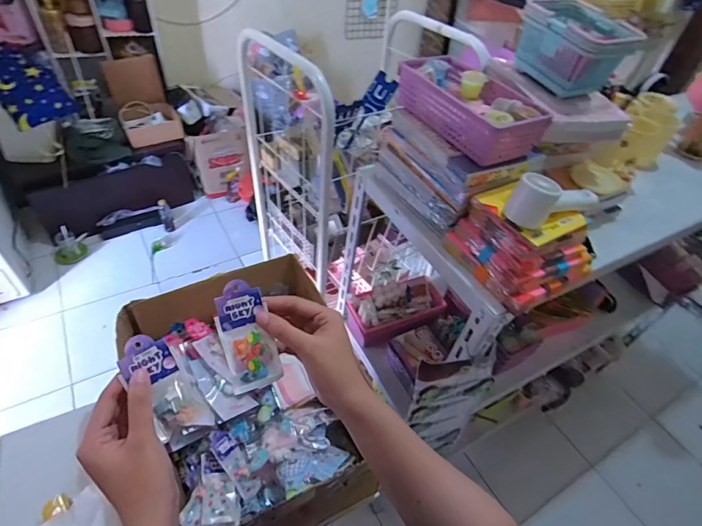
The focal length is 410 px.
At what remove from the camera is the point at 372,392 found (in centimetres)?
39.9

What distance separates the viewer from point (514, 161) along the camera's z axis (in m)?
0.617

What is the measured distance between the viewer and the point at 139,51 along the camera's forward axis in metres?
2.013

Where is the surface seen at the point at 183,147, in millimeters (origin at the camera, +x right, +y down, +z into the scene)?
(-878, -605, 2138)

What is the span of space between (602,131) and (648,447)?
4.970 ft

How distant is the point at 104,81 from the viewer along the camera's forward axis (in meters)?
2.035

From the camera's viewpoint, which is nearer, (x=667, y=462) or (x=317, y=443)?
(x=317, y=443)

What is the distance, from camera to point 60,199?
1.901 m

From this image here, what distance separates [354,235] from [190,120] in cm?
166.7

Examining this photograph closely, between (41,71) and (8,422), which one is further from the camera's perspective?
(41,71)

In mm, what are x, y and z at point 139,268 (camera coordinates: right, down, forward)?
(-1031, 28, 1982)

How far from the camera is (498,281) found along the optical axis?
0.584 meters

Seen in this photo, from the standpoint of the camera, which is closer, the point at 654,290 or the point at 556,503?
the point at 654,290

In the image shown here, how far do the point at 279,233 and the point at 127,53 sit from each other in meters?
1.475

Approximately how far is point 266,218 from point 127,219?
117.3 centimetres

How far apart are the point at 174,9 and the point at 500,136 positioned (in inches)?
89.62

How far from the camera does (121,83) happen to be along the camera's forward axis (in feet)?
6.760

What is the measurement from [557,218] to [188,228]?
6.430 ft

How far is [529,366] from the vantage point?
1073 mm

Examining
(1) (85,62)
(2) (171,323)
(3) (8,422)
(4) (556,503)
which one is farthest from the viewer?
(1) (85,62)

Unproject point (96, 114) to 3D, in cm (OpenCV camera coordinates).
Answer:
(-129.0, -75.6, 206.8)

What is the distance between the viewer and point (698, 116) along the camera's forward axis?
94.1 centimetres

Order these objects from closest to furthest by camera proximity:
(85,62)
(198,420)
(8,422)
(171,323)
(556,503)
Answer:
(198,420) → (171,323) → (8,422) → (556,503) → (85,62)
